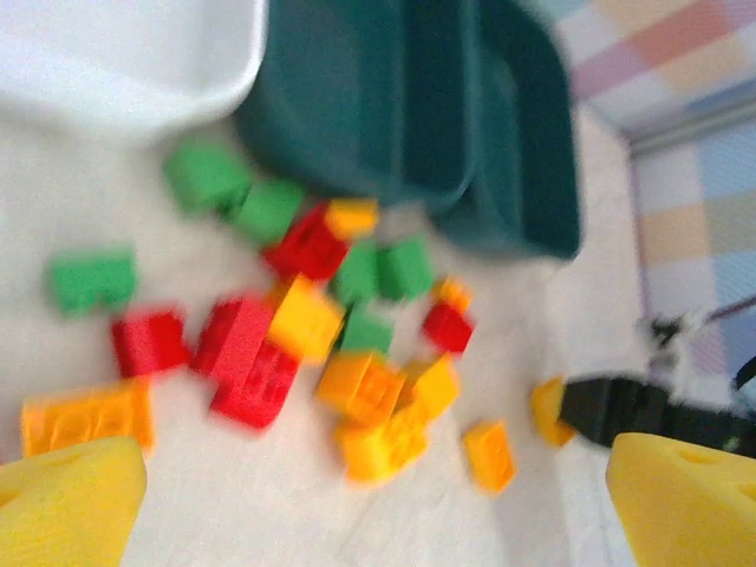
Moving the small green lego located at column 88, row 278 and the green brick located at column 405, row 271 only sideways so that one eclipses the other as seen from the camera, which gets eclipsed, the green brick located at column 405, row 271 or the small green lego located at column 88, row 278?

The green brick

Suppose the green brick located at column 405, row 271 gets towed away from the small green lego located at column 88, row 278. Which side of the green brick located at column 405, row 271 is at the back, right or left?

Left

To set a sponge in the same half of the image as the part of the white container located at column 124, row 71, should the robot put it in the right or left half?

Left

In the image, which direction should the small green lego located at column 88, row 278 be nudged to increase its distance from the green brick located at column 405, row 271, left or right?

Left

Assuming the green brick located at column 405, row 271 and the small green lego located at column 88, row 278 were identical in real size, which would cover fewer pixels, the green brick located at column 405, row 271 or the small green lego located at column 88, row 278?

The green brick

